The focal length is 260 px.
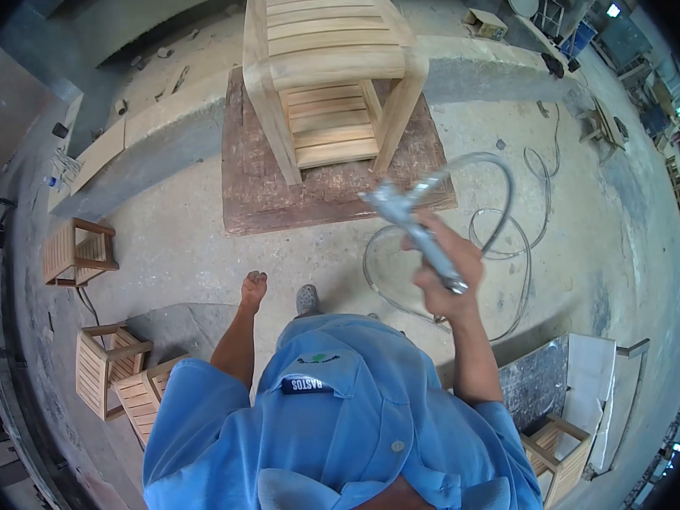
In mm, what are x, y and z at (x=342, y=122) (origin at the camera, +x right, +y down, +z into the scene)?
(11, -358, 646)

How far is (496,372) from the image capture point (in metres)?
0.306

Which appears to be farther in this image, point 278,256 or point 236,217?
point 278,256

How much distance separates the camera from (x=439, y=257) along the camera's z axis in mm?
209

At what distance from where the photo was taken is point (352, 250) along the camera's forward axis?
1.365 meters

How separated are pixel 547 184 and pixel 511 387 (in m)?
1.456

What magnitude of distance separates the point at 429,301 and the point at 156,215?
1706 millimetres

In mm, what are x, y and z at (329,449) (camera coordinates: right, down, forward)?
(-6, 154, 166)

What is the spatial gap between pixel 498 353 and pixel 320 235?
4.321 feet

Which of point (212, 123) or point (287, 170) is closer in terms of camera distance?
point (287, 170)

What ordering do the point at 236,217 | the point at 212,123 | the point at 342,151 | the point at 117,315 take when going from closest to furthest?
the point at 342,151, the point at 236,217, the point at 212,123, the point at 117,315

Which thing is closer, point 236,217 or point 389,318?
point 236,217

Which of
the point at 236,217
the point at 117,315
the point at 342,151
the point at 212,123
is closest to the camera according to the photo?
the point at 342,151

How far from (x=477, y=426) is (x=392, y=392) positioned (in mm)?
122

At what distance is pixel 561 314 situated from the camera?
1335 millimetres

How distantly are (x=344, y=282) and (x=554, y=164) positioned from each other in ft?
6.362

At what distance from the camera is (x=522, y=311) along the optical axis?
1339 millimetres

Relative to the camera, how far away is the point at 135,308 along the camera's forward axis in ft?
4.323

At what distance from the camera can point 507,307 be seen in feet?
4.429

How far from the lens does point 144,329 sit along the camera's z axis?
4.229ft

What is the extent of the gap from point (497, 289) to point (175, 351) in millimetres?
2010

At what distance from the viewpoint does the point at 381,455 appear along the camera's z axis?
158 millimetres

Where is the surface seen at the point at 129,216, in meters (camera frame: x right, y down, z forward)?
(-1.424, -0.273, 1.334)
